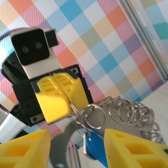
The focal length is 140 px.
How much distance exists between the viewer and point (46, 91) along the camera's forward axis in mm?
142

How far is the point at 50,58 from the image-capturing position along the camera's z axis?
0.195 m

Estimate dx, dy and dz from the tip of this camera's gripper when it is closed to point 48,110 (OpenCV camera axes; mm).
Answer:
(-29, -9, 40)

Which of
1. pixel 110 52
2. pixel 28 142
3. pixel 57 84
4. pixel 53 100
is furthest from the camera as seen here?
pixel 110 52

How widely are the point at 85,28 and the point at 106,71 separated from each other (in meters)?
0.266

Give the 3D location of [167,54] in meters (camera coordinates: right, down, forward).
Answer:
(0.443, -0.158, 0.755)

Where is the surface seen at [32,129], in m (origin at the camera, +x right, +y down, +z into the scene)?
(-0.318, 0.278, 0.817)

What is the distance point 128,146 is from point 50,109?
8.1 centimetres

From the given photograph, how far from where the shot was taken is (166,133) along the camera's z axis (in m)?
0.596

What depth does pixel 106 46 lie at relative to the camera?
2.546ft

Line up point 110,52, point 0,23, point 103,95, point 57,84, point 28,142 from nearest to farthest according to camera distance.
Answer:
1. point 28,142
2. point 57,84
3. point 0,23
4. point 110,52
5. point 103,95

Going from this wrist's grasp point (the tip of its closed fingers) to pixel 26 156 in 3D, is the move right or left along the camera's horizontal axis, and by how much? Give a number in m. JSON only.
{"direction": "left", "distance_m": 0.021}

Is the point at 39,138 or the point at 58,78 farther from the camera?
the point at 58,78

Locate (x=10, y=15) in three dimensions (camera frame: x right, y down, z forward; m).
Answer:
(-0.357, -0.332, 0.642)

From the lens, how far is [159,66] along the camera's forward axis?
0.857 meters

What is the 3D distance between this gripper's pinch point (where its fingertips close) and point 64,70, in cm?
10.9

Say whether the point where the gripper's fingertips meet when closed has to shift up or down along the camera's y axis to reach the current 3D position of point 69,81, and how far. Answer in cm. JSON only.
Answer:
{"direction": "up", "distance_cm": 3.8}

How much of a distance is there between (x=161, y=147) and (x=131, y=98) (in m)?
0.877

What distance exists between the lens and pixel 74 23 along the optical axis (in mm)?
711

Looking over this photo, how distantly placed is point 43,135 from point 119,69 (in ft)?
2.600

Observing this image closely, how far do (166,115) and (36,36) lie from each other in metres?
0.692

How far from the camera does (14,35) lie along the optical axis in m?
0.162

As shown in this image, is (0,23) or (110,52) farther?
(110,52)

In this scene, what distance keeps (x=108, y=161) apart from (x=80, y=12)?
74.6 centimetres

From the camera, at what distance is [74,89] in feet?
0.448

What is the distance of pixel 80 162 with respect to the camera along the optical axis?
0.751 metres

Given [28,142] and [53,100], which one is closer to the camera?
[28,142]
